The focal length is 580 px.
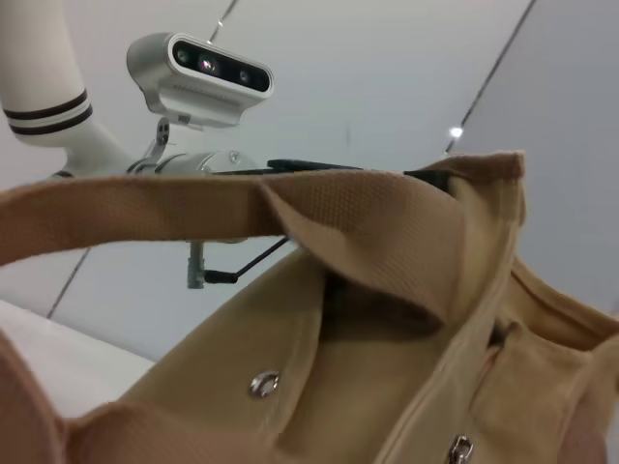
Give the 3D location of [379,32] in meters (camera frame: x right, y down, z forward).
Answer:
(0.092, -0.291, 0.851)

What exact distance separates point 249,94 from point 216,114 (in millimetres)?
26

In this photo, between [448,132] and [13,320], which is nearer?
[13,320]

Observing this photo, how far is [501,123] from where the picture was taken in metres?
0.88

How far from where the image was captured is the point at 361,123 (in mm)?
874

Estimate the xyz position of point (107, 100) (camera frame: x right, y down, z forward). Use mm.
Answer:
(-262, -168, 744)

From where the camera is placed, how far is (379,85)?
2.855ft

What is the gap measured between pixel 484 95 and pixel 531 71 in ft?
0.26

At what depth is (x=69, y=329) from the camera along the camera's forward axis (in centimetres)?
76.6

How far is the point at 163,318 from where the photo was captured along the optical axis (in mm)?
827

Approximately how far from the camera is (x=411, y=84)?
0.89 metres

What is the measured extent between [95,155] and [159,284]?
39.4 centimetres

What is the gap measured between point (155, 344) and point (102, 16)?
43.5 cm

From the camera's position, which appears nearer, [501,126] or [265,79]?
[265,79]

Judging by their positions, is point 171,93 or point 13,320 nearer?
point 171,93

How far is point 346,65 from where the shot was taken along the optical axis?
2.773ft

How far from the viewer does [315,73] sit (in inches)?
32.74
